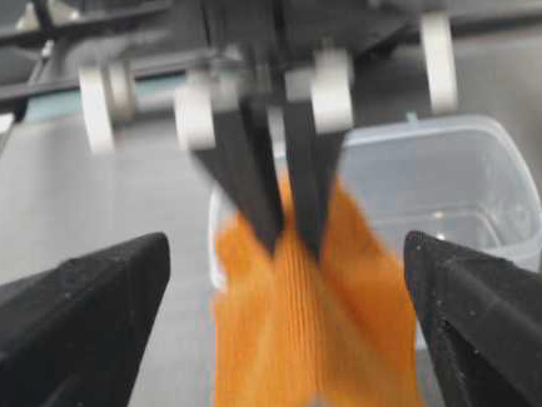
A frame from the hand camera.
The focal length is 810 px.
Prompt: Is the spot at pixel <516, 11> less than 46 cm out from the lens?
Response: no

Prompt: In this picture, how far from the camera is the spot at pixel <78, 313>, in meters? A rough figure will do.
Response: 0.11 m

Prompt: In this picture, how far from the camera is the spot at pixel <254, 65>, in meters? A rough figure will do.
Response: 0.26 m

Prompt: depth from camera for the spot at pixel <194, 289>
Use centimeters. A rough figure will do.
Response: 49 cm

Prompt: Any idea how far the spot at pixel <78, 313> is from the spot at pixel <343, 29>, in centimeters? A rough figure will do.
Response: 18 cm

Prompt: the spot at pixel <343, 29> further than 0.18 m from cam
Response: yes

